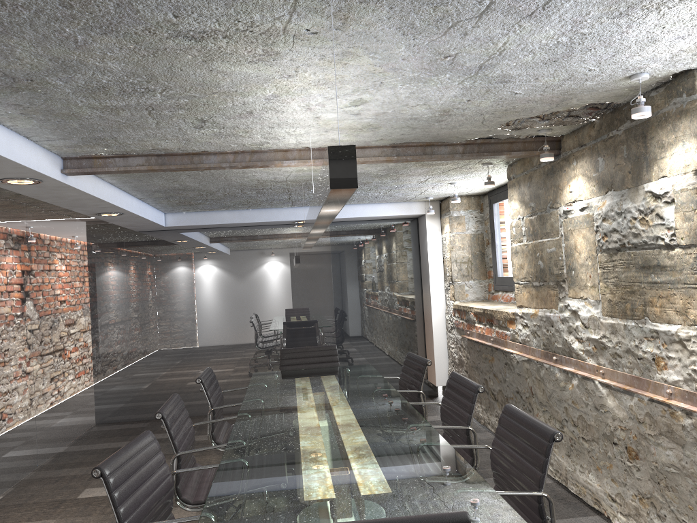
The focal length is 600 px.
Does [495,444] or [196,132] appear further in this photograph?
[196,132]

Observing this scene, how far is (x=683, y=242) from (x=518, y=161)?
1862 mm

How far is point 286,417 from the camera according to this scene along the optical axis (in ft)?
10.0

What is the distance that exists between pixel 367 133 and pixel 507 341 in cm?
216

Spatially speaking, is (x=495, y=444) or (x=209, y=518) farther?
(x=495, y=444)

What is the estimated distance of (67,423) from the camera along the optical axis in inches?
220

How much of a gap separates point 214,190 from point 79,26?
313cm

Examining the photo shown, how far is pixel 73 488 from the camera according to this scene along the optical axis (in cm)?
432

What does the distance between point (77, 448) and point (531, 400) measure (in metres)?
3.97

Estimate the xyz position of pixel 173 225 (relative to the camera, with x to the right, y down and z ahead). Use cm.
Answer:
(-177, -37, 612)

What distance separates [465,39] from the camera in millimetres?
1962

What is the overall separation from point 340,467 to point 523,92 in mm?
1720

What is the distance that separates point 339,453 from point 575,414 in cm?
183

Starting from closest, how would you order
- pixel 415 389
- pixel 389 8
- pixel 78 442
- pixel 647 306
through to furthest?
pixel 389 8 → pixel 647 306 → pixel 415 389 → pixel 78 442

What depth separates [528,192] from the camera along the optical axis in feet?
13.4

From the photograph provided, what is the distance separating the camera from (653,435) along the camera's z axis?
278 cm

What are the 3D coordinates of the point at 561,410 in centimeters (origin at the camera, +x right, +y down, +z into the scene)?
(133, 93, 376)

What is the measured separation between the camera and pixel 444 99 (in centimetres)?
264

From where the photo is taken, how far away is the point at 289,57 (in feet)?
6.67

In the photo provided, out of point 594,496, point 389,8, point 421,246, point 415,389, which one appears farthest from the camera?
point 421,246

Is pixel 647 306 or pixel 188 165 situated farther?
pixel 188 165

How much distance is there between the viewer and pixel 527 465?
2.15 m

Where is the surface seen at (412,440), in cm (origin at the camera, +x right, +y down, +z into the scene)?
(26, 74, 250)
